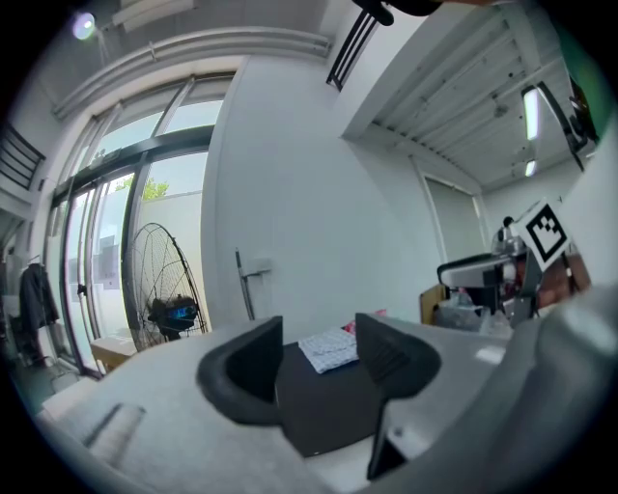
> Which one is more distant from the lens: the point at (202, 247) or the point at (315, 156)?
The point at (315, 156)
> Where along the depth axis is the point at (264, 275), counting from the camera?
0.832 m
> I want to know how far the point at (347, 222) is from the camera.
1.062 m
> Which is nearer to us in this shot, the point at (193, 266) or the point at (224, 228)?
The point at (224, 228)
